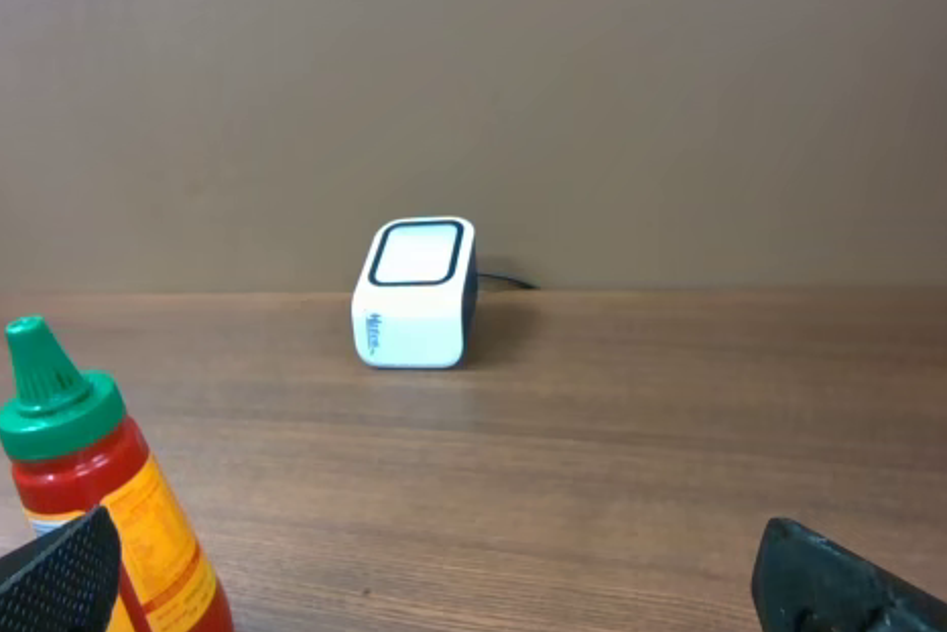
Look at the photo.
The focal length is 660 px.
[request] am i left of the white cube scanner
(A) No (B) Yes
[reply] A
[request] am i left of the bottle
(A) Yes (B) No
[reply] B
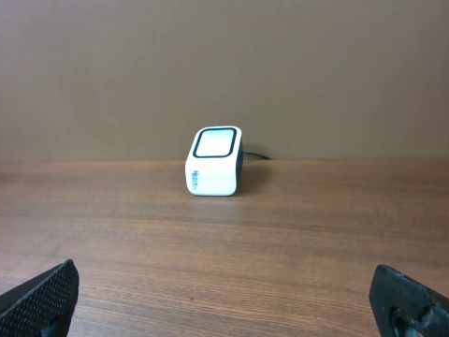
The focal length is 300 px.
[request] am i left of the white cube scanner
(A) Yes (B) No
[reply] B
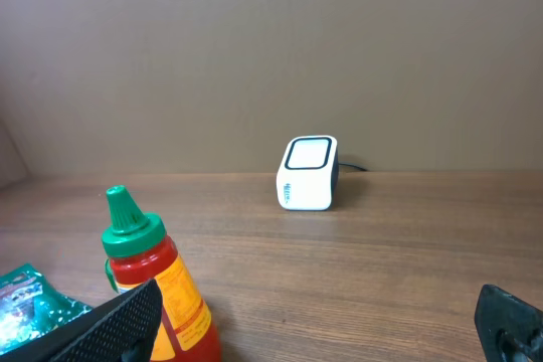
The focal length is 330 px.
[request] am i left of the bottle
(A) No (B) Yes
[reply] A
